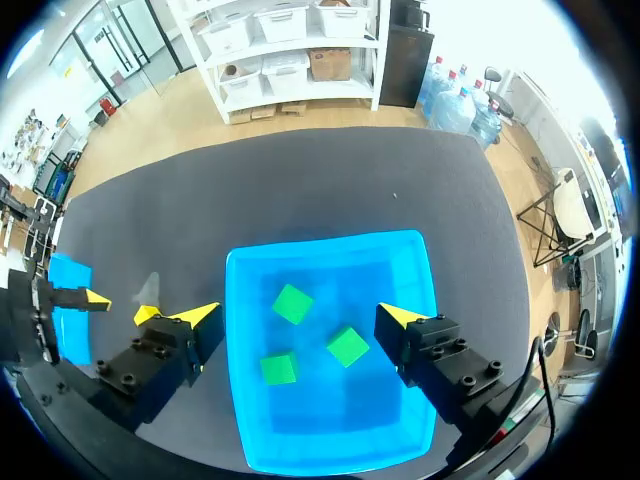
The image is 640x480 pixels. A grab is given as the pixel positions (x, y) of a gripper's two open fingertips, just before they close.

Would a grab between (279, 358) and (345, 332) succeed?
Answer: No

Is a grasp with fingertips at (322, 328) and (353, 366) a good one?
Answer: Yes

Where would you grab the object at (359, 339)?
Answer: [[326, 357], [364, 325]]

